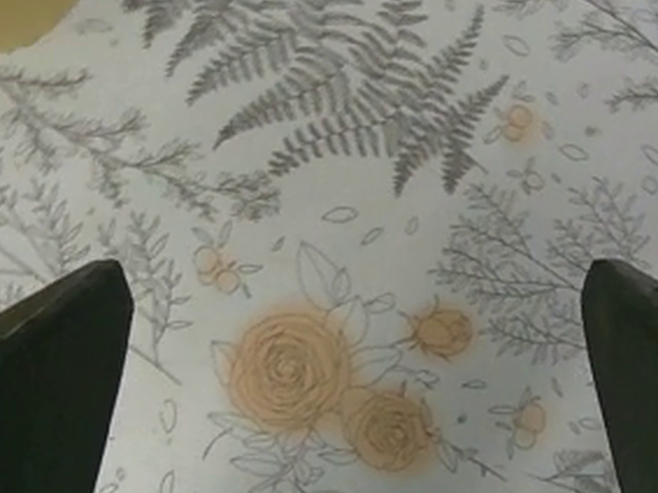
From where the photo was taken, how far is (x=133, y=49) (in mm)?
322

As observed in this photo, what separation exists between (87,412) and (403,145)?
215mm

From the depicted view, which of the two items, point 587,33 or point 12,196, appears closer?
point 12,196

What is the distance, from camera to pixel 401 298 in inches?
12.93

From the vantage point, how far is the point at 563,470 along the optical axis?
13.07 inches

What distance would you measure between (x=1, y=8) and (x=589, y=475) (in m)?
0.257

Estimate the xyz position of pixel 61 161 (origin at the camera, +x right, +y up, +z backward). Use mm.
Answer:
(-93, 30, -319)

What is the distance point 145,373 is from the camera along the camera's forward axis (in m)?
0.320

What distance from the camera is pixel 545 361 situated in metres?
0.332

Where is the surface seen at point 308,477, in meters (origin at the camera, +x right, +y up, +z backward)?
(-0.007, -0.079, -0.324)

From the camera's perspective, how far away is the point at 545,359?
0.332m

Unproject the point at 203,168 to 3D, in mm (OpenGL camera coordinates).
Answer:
(-44, 28, -323)

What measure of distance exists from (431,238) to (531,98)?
2.55 inches

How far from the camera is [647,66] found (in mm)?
339

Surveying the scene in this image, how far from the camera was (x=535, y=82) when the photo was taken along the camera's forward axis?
335 mm

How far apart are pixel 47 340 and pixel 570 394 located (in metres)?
0.253

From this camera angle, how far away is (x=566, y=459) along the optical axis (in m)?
0.332

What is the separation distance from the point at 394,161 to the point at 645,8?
116mm

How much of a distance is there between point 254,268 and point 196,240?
0.023 meters
